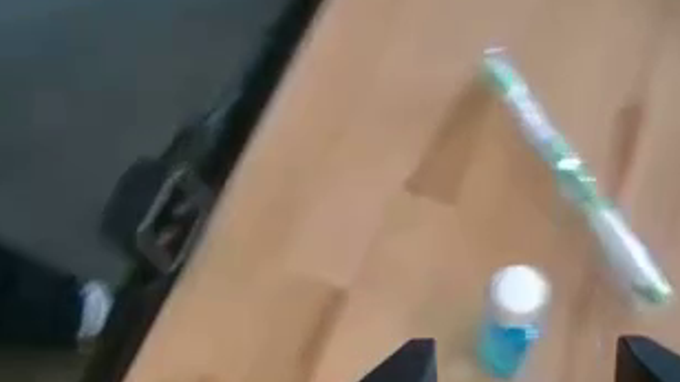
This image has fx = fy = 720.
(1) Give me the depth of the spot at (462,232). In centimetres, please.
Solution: 41.1cm
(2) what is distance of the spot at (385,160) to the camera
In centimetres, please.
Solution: 44.1cm
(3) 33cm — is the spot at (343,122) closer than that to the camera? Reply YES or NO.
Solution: NO
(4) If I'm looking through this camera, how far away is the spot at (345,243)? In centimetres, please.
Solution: 41.8cm
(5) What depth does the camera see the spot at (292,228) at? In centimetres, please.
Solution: 42.7cm
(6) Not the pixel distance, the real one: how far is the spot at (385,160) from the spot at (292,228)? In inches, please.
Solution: 2.7in
